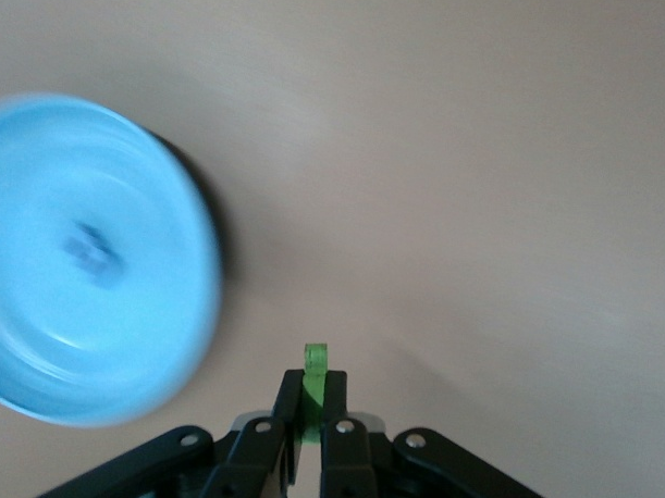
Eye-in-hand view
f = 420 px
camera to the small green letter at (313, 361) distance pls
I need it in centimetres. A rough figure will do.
16 cm.
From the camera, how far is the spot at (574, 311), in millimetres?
237 mm.
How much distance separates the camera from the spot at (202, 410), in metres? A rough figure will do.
0.28 m.
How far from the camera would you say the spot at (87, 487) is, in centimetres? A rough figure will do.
9 cm.
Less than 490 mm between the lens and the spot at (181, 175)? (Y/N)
Y.
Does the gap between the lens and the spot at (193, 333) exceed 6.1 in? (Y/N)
Y.
